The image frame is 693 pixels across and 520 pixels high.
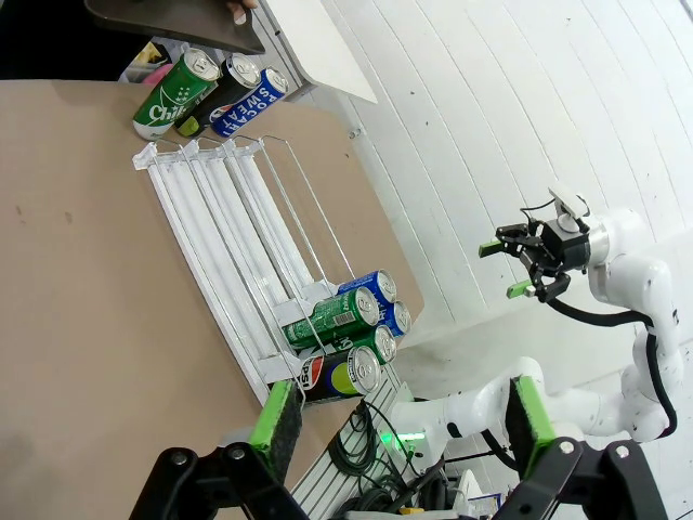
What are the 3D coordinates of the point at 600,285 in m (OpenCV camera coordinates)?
(0.453, 0.038, 0.596)

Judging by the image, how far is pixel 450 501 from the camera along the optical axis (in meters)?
0.984

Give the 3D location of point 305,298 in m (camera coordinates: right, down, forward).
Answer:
(-0.061, 0.053, 0.607)

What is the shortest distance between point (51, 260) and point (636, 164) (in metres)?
1.940

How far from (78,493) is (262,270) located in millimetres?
382

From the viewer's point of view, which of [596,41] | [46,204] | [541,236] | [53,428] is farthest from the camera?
[596,41]

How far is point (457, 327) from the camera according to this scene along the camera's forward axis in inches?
75.65

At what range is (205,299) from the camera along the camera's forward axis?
0.457 meters

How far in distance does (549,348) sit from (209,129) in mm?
1764

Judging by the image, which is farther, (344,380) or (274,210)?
(274,210)

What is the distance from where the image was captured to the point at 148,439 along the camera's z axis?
328mm

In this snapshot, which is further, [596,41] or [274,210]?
[596,41]

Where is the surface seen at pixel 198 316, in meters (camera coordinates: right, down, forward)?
(-0.173, 0.062, 0.440)

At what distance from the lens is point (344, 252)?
785 mm

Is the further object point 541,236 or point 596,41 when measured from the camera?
point 596,41

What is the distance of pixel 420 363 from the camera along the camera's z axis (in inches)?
81.05

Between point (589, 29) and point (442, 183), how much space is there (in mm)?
1061

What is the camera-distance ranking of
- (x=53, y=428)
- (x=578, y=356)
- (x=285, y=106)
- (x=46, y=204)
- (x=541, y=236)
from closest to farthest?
(x=53, y=428), (x=46, y=204), (x=541, y=236), (x=285, y=106), (x=578, y=356)

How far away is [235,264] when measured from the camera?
513 mm

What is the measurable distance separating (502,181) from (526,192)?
120 mm

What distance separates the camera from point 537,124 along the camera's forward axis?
59.78 inches

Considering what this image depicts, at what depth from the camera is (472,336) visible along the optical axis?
189.0 centimetres

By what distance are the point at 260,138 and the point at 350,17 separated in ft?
4.937
